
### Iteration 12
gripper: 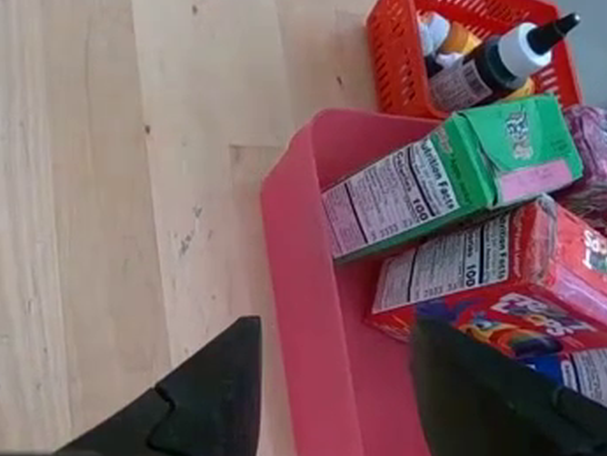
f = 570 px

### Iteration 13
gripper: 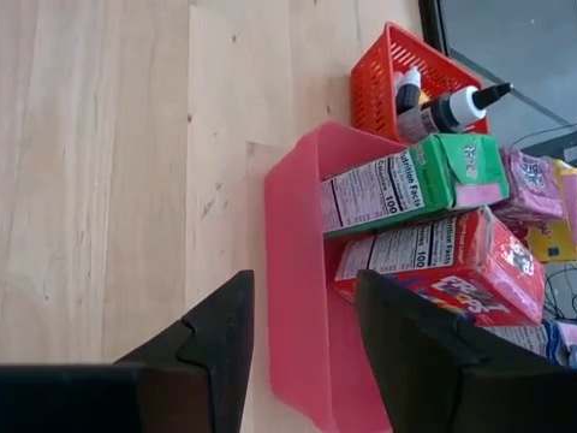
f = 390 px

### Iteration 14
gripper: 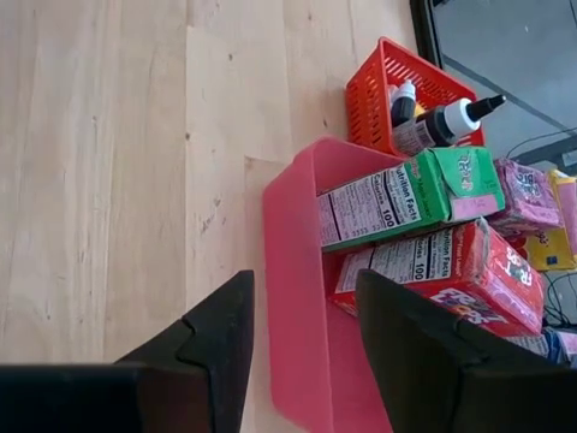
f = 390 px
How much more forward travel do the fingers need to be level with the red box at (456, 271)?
0.097 meters
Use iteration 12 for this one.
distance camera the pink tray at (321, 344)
0.257 meters
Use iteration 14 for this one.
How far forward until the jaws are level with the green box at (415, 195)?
0.112 meters
